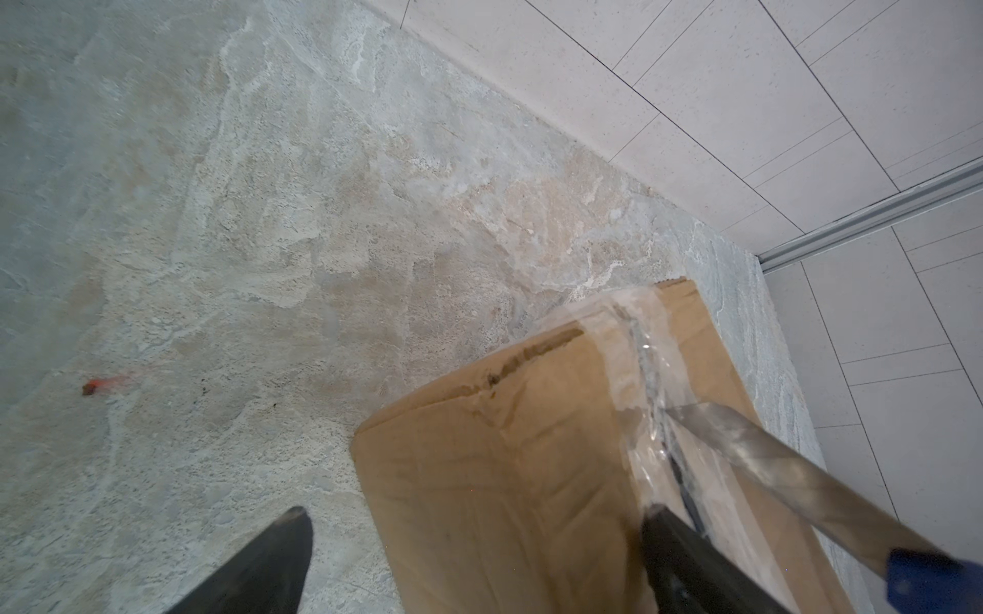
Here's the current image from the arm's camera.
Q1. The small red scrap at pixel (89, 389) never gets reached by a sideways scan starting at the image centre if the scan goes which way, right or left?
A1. right

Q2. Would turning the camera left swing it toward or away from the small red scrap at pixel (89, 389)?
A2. toward

